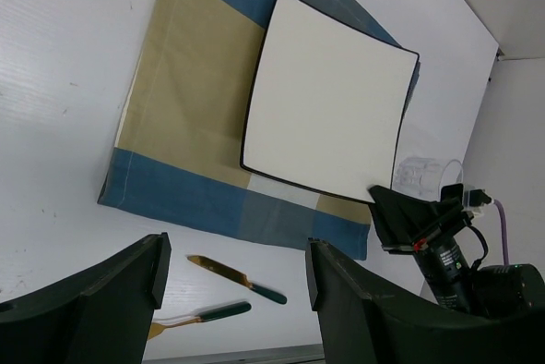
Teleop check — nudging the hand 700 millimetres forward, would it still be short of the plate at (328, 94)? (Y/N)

N.

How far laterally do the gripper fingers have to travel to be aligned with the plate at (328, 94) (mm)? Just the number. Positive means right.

+103

